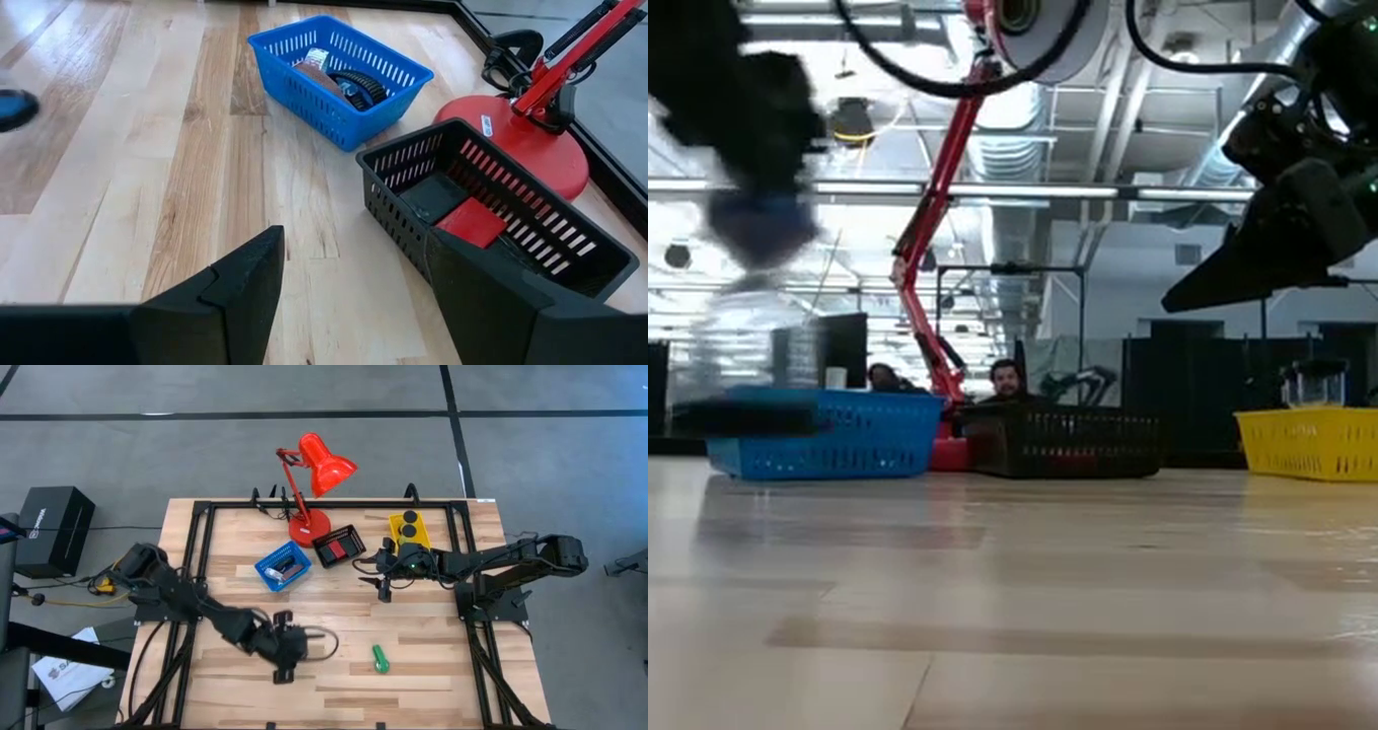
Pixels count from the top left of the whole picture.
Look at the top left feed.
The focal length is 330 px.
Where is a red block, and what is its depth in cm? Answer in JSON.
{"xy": [471, 223], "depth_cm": 25.0}
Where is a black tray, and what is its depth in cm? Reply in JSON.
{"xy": [506, 219], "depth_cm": 26.0}
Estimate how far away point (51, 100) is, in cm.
31.2
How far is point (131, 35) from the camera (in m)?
0.410
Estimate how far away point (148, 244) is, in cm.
22.9
